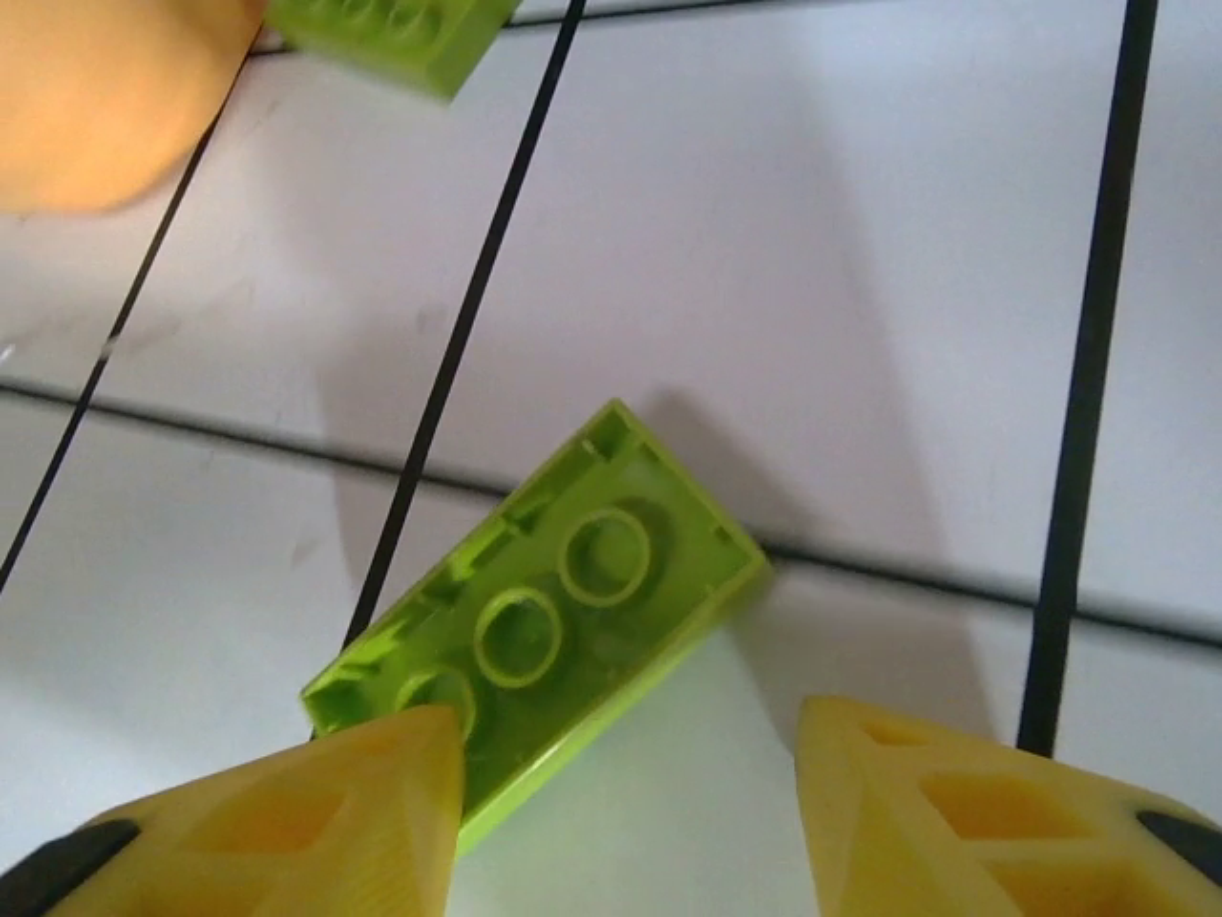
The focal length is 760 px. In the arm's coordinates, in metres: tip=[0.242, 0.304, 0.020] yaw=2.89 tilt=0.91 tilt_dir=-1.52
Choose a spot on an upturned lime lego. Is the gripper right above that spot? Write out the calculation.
Upturned lime lego: at (554, 631)
Going straight down, the gripper lands at: (656, 747)
Offset right in the picture ~ -0.009 m
Offset up in the picture ~ 0.014 m
Picture right, in the arm's axes = (cos(yaw), sin(yaw)) = (cos(2.89), sin(2.89)) = (-0.969, 0.249)
Picture up, in the arm's axes = (-sin(yaw), cos(yaw)) = (-0.249, -0.969)
Move = offset right * picture right + offset up * picture up = -0.009 * (-0.969, 0.249) + 0.014 * (-0.249, -0.969) = (0.005, -0.016) m
New position = tip + move = (0.242, 0.304) + (0.005, -0.016) = (0.247, 0.288) m
Length of the move = sqrt(0.005**2 + (-0.016)**2) = 0.017 m
Lined up (within 0.02 m)? 0.017 < 0.02, so yes
